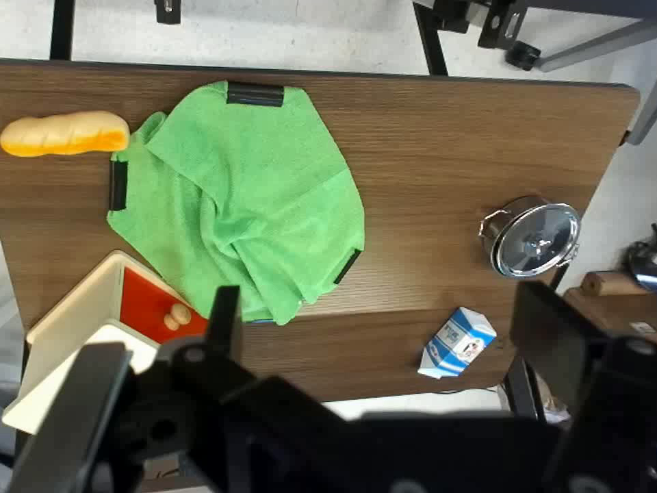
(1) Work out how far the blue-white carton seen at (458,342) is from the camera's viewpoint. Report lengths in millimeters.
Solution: About 659 millimetres
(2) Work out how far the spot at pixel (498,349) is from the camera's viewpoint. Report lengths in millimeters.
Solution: About 735 millimetres
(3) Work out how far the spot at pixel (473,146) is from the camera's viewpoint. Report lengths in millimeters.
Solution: About 520 millimetres
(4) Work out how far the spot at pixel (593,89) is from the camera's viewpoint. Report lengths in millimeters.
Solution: About 514 millimetres
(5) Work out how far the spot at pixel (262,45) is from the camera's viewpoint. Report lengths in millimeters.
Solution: About 1079 millimetres
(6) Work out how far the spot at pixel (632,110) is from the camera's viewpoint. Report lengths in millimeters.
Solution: About 539 millimetres
